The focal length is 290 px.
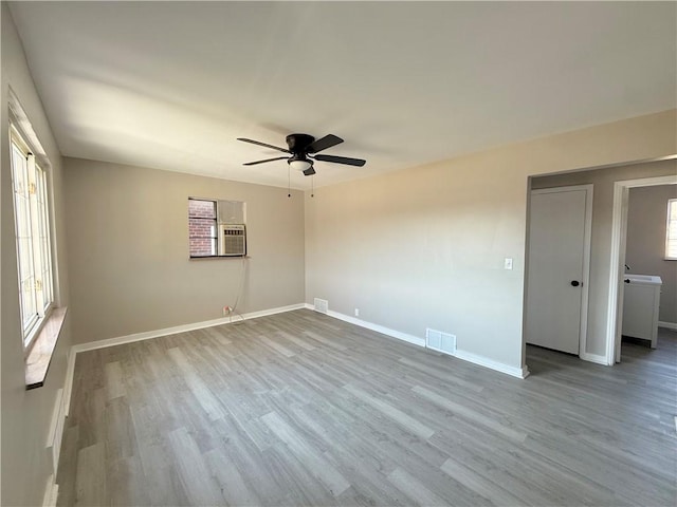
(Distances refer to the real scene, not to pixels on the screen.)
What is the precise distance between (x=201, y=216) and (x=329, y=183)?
2261mm

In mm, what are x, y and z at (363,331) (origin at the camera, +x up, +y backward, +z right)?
(-1249, -4625, 399)

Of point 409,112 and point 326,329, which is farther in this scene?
point 326,329

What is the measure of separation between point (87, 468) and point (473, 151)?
4.37m

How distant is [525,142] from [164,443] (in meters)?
4.18

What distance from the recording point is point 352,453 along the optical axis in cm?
201

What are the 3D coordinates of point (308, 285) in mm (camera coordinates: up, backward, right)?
(-675, -6020, -631)

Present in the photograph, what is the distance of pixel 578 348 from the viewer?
3.56 m

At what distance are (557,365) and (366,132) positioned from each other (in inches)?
134

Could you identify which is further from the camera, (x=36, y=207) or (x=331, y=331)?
(x=331, y=331)

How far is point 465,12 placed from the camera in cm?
130

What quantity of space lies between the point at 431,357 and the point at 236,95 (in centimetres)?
345

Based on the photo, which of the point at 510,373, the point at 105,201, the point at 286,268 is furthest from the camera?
the point at 286,268

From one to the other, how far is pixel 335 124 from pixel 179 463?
111 inches

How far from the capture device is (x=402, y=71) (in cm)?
177

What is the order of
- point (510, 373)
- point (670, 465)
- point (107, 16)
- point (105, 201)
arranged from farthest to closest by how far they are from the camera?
point (105, 201), point (510, 373), point (670, 465), point (107, 16)

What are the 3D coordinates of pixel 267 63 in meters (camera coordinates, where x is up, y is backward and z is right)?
(1.12, -1.70, -0.42)

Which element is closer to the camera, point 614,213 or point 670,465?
point 670,465

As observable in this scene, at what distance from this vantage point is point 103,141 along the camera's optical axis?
9.93ft

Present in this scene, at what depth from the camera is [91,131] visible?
2760mm

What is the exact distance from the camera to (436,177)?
3752mm

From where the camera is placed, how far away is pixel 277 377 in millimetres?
3088

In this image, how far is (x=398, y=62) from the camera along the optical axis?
1.68 m
